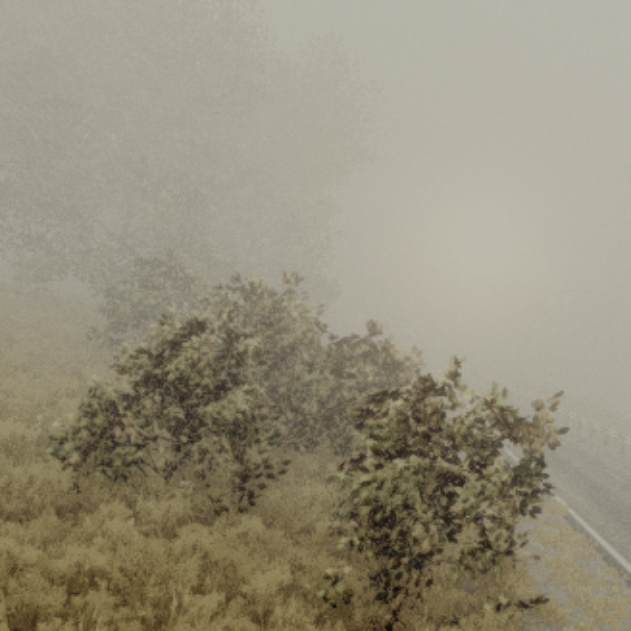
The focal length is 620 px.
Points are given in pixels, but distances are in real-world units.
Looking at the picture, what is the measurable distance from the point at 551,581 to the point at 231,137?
3059cm

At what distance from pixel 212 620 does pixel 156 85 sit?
27023 millimetres

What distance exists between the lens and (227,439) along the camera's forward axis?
8.82m

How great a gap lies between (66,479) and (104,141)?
81.6 feet

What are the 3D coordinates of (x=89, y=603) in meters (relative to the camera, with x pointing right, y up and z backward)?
(-2.03, -2.66, -5.78)

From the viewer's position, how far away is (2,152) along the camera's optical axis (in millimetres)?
28566

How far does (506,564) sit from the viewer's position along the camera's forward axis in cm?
740

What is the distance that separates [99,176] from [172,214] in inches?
131

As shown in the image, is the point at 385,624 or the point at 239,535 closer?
the point at 385,624

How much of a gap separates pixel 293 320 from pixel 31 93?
1957cm

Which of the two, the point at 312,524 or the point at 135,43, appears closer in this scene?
the point at 312,524

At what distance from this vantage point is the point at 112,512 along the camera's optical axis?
7.94 metres

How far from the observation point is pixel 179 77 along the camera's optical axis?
28.8 metres

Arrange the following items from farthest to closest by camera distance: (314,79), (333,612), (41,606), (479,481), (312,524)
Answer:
(314,79)
(312,524)
(333,612)
(479,481)
(41,606)

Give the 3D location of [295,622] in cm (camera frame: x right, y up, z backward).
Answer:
(-18, -315, -612)

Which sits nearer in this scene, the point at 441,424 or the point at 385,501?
the point at 385,501

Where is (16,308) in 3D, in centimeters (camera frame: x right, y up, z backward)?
(-1076, 7, -2458)

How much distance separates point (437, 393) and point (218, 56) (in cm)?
2738

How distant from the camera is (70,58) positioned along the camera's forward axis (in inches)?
1064

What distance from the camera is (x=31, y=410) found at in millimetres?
11326

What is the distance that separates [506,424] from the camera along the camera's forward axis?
6327 millimetres

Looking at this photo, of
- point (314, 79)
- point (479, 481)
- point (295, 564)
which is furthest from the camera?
point (314, 79)
